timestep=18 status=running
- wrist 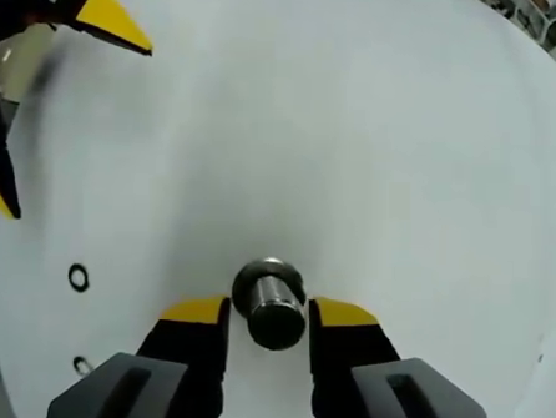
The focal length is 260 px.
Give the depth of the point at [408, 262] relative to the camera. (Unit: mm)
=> 152 mm
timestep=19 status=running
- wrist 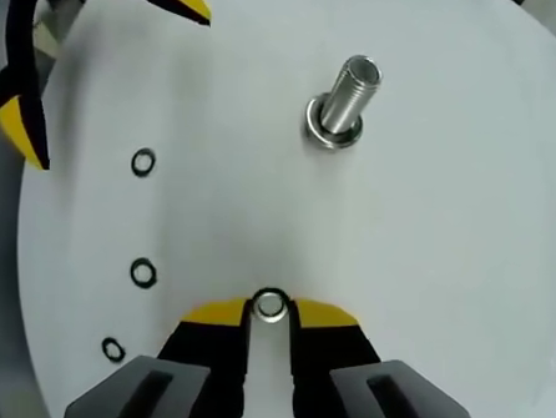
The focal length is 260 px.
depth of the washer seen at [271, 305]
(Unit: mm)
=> 129 mm
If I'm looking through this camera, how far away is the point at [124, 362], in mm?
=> 133 mm
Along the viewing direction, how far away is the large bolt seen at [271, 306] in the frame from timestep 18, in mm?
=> 81 mm
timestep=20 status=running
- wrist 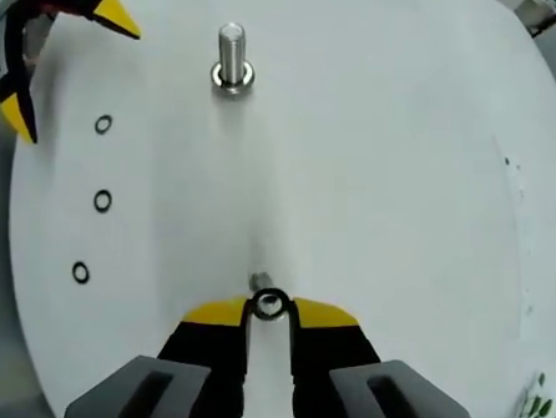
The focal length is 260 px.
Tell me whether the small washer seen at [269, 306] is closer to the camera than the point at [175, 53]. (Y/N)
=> Y
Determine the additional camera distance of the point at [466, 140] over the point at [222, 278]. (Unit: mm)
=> 56 mm
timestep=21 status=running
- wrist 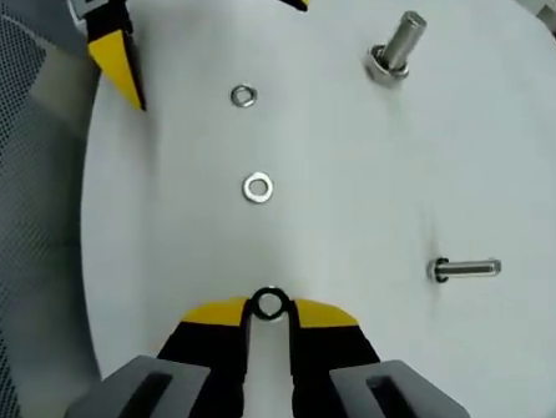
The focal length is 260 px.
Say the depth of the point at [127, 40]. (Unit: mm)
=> 105 mm
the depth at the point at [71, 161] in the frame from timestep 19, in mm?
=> 147 mm
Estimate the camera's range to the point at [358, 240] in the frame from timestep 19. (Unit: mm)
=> 158 mm
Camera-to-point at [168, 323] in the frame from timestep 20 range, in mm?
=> 175 mm
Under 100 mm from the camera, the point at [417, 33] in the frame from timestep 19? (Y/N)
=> N
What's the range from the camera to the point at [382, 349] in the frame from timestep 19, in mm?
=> 149 mm
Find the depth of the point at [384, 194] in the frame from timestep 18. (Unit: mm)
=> 156 mm
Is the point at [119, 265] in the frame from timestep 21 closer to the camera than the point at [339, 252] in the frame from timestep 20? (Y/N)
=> Y
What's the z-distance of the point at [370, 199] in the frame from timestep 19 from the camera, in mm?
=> 162 mm
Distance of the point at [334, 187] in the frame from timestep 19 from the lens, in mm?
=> 161 mm
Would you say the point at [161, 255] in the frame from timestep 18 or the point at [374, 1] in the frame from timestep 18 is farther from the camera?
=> the point at [374, 1] in the frame from timestep 18
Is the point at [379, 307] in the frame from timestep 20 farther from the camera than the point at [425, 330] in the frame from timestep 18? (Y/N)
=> Y
